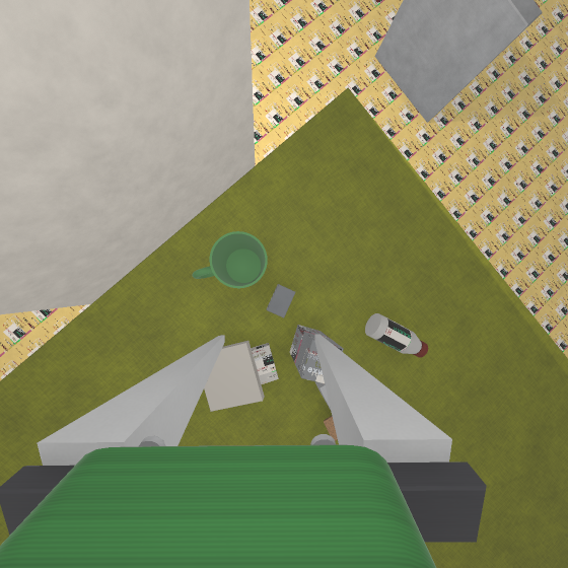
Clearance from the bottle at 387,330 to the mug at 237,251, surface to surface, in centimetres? 22.0 cm
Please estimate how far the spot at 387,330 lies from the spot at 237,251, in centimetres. 30.0 cm
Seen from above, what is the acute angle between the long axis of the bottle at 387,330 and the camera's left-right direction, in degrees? 27°
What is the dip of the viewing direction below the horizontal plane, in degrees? 84°
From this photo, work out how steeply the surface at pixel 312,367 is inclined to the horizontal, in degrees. 0°
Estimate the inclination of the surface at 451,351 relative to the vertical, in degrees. 90°
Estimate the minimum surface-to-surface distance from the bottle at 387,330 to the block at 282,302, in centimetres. 15.3 cm
